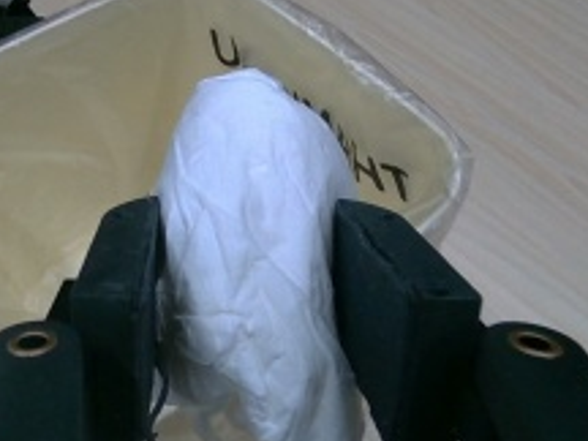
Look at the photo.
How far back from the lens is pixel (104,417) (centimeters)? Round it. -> 7 cm
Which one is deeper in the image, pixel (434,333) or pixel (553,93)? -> pixel (553,93)
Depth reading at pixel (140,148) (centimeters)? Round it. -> 30 cm
